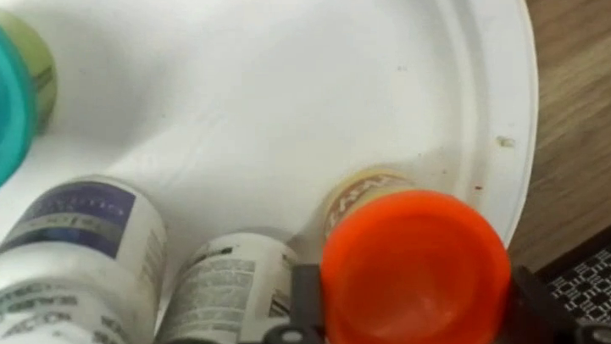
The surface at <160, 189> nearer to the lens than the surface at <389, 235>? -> No.
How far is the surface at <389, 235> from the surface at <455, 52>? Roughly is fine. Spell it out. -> Seven centimetres.
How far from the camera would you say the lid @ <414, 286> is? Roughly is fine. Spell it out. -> Sixteen centimetres.
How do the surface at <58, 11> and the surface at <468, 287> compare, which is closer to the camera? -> The surface at <468, 287>.
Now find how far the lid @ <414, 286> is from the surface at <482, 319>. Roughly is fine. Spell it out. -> Two centimetres.
